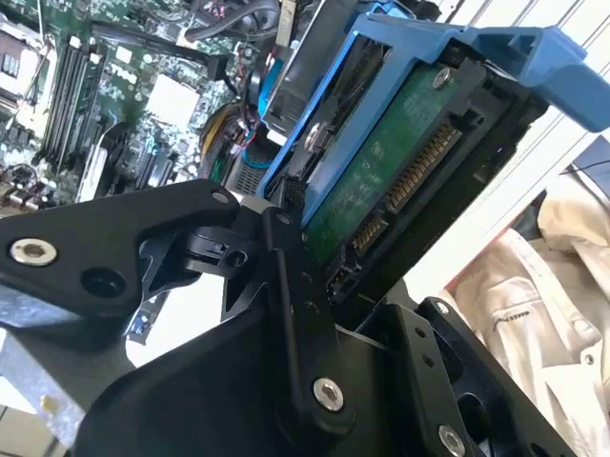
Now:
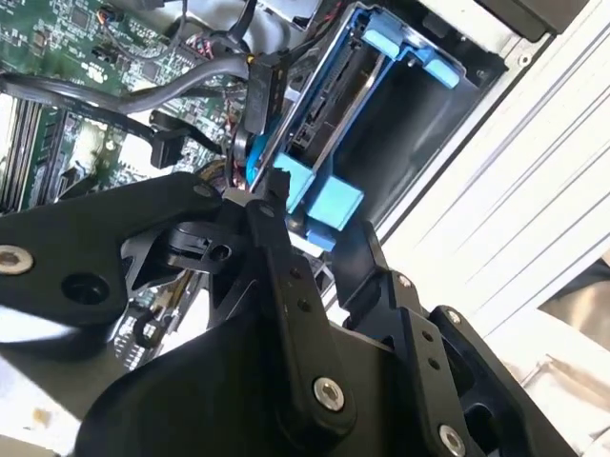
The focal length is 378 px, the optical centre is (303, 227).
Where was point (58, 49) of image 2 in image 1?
[97, 14]
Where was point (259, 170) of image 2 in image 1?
[272, 98]
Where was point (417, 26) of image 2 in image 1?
out of view
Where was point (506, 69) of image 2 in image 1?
[442, 13]
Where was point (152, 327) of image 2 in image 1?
hidden
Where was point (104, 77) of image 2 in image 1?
hidden
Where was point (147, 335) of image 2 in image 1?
hidden
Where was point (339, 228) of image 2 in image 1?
hidden
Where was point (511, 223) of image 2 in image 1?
hidden
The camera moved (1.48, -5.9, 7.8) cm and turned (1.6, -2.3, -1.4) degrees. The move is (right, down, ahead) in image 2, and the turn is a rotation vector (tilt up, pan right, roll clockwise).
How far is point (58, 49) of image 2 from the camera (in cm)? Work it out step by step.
Same point in image 1: (97, 14)
Lens distortion: small
With the camera's turn undone = (97, 14) rotated by (-1.6, 2.3, 1.4) degrees = (124, 27)
Disparity in x = 124 - 58 = 66 px
Pixels from centre = 124 - 303 = -179 px
Depth = (focal length × move right - pixels from centre × move ahead) / disparity = (378 × 1.48 - (-179) × 7.8) / 66 = (559.44 - (-1396.2)) / 66 = 1955.64 / 66 = 29.6 cm
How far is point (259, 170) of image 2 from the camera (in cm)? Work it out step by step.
Same point in image 1: (272, 98)
Lens distortion: small
With the camera's turn undone = (272, 98) rotated by (-1.6, 2.3, 1.4) degrees = (290, 109)
Disparity in y = 109 - 170 = -61 px
Pixels from centre = 109 - 227 = -118 px
Depth = (focal length × move down - pixels from centre × move ahead) / disparity = (378 × (-5.9) - (-118) × 7.8) / (-61) = (-2230.2 - (-920.4)) / (-61) = -1309.8 / (-61) = 21.5 cm
